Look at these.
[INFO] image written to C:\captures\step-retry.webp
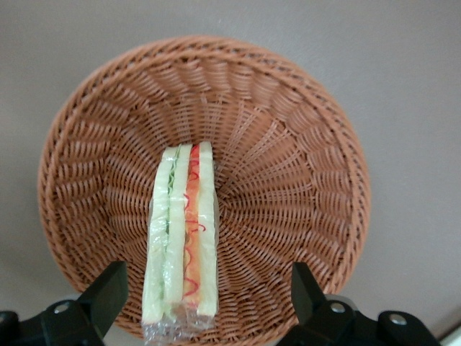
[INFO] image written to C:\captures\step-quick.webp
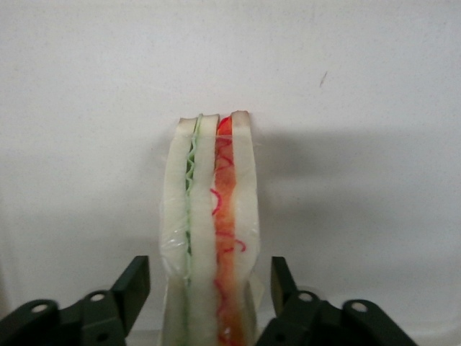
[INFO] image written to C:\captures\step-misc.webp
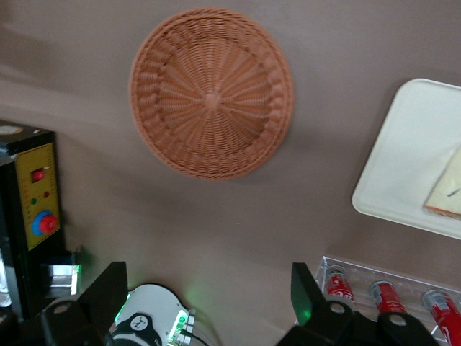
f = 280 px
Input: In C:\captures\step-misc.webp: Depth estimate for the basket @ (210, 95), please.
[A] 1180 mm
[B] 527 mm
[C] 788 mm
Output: B
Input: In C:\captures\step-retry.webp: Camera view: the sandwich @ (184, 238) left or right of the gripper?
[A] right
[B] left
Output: B
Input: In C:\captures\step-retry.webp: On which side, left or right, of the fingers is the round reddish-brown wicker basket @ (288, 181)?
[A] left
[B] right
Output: B
